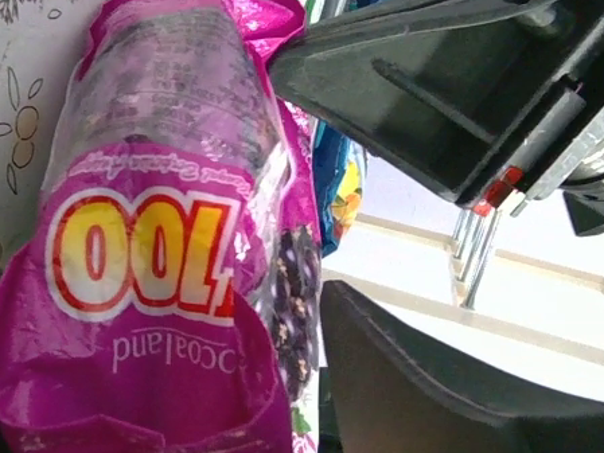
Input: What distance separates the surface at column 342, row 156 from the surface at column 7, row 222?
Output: 38 cm.
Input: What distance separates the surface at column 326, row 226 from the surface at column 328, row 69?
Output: 34 cm.
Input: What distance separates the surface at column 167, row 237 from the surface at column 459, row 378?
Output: 5 cm.
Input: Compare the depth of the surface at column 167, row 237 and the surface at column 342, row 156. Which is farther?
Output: The surface at column 342, row 156.
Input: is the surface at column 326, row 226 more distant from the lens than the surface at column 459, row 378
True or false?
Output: True.
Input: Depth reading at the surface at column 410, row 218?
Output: 72 cm.
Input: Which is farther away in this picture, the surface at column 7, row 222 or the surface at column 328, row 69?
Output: The surface at column 328, row 69.
